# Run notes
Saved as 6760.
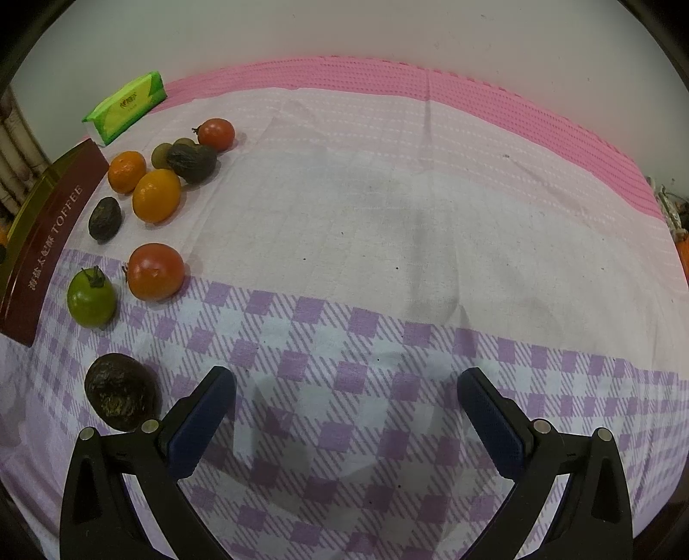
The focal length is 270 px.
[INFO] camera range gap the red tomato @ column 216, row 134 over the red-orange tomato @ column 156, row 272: 2.2 inches
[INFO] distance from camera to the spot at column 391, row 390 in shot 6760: 4.4 inches
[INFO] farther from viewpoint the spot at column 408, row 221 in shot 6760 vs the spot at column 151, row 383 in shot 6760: The spot at column 408, row 221 in shot 6760
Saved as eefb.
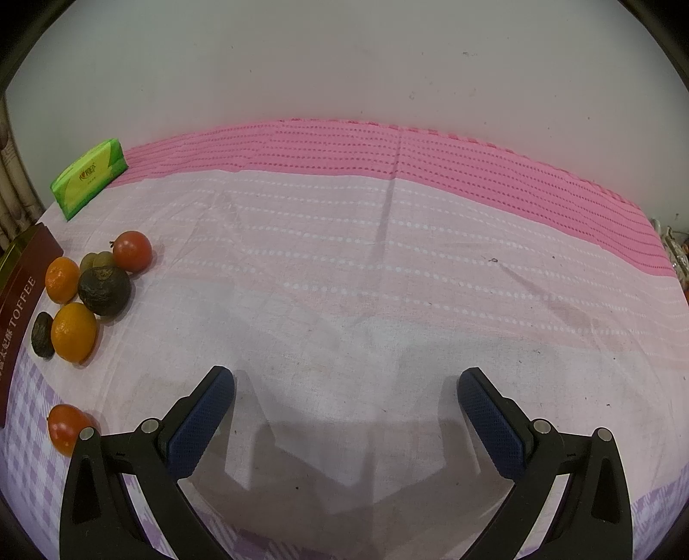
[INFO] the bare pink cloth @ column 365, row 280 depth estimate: 5.7 inches
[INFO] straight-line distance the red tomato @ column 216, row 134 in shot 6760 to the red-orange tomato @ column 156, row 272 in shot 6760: 5.1 inches
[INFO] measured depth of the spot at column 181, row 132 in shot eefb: 13.0 inches
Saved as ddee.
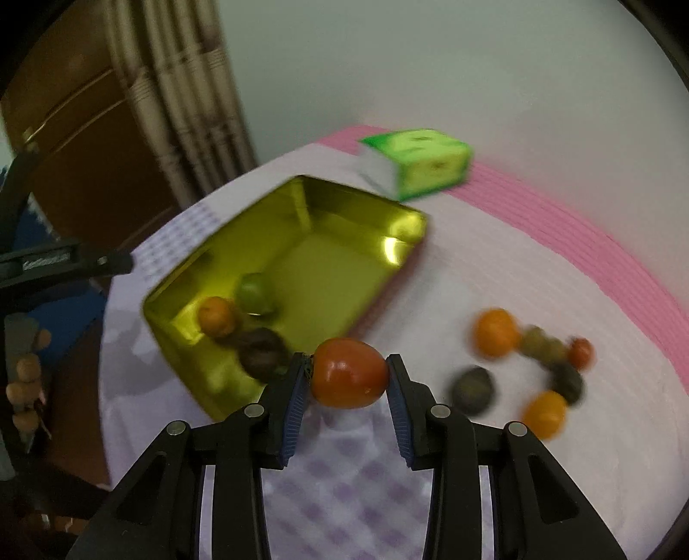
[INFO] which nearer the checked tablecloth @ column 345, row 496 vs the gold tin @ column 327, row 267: The checked tablecloth
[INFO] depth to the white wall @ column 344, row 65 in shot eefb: 9.4 inches
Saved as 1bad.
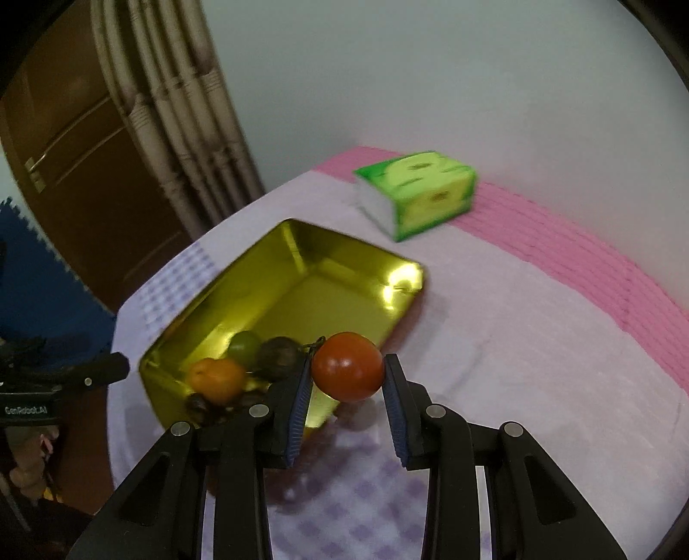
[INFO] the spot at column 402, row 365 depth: 8.4 inches
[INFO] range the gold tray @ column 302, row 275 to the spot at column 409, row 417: 9.3 inches
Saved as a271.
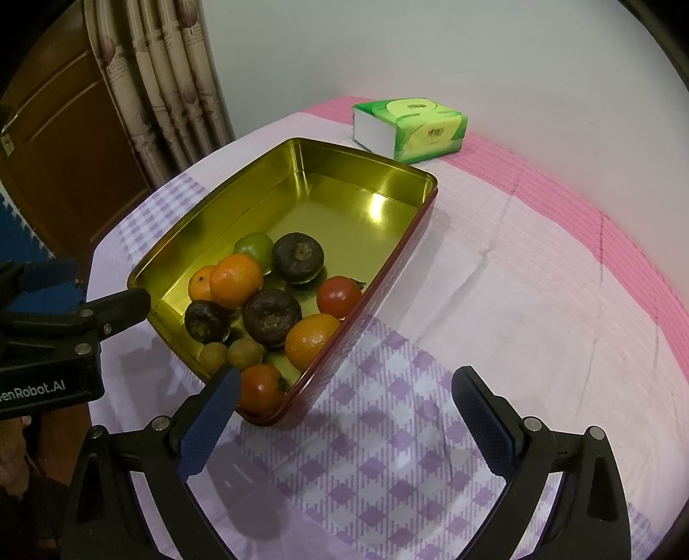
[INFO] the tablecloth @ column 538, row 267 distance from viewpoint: 8.7 inches
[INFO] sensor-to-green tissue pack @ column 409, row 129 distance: 10.3 inches
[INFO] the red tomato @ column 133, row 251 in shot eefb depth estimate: 5.4 inches
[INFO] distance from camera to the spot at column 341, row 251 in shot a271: 9.1 inches
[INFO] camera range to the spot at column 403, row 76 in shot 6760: 10.1 inches
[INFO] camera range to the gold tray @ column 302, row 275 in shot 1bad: 11.6 inches
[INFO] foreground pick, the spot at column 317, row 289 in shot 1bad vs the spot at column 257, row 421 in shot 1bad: The spot at column 257, row 421 in shot 1bad
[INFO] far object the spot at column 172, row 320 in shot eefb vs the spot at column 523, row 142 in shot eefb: The spot at column 523, row 142 in shot eefb
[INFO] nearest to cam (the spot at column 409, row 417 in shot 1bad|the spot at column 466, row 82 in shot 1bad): The spot at column 409, row 417 in shot 1bad
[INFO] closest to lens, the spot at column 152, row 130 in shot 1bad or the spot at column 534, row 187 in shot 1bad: The spot at column 534, row 187 in shot 1bad
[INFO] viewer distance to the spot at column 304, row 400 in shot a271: 5.5 inches
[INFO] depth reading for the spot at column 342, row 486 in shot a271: 5.4 inches
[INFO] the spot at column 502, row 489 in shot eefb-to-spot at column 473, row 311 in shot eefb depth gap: 2.2 inches
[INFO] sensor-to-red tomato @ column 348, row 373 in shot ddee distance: 4.0 inches
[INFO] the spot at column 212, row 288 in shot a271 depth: 6.6 inches
